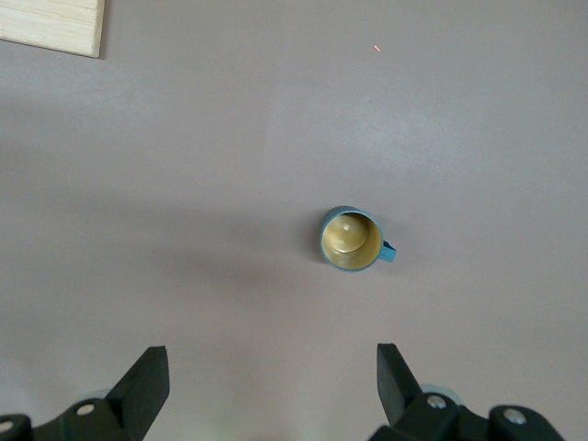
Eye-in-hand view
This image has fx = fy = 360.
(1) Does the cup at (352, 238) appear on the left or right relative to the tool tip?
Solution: Right.
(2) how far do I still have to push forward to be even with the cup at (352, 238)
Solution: 0.386 meters.
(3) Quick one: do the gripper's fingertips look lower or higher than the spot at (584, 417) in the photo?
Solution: Higher.
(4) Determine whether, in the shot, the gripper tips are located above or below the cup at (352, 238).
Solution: Below.
